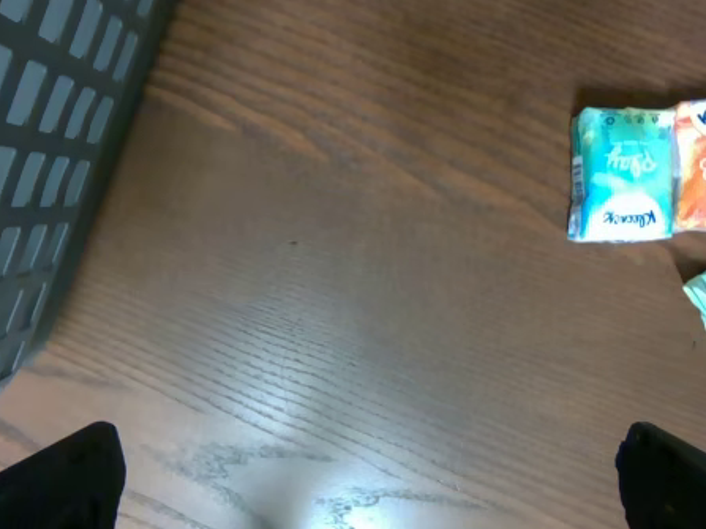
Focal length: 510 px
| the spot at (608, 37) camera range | 12in |
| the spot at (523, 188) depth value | 12in |
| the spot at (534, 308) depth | 13in |
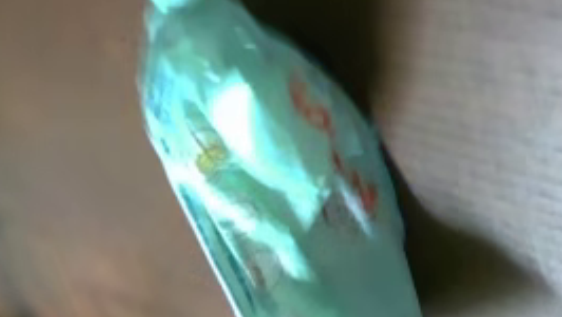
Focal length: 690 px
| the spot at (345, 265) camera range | 6in |
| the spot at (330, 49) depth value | 6in |
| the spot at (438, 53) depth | 5in |
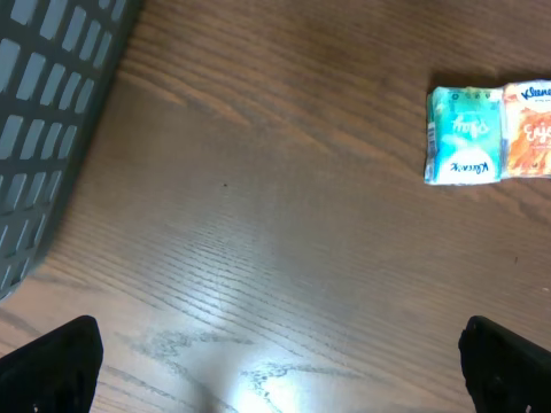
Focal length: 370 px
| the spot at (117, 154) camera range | 13in |
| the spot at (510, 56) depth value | 12in |
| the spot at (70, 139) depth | 11in |
